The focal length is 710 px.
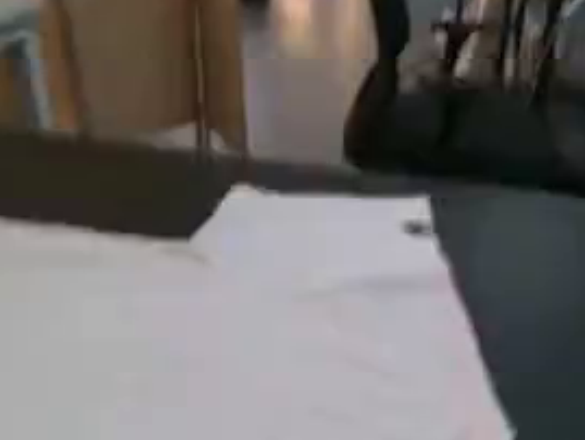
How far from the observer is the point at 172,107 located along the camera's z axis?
110.59 inches

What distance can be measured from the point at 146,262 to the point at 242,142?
1925 millimetres

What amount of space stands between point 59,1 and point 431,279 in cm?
202.1

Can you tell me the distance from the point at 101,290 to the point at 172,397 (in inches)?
6.17

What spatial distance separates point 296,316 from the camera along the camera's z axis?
0.554 metres

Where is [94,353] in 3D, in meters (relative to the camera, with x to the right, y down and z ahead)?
(-0.136, 0.094, 0.512)

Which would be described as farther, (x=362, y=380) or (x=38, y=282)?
(x=38, y=282)

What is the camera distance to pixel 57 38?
2.342 metres

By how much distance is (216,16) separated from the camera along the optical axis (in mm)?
2341

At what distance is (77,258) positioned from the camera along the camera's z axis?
2.115 feet

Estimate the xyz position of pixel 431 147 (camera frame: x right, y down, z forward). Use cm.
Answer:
(33.5, -17.2, 169.1)

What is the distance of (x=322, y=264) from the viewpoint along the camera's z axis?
0.633m

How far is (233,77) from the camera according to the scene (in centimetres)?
241.2

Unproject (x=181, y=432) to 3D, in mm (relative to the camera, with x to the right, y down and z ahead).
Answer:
(-67, 130, 437)

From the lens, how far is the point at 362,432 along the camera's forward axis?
1.421ft

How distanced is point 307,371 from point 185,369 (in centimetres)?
8.3

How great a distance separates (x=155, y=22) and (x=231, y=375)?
2334mm

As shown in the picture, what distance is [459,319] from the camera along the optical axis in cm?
55.0

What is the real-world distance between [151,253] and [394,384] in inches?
10.70
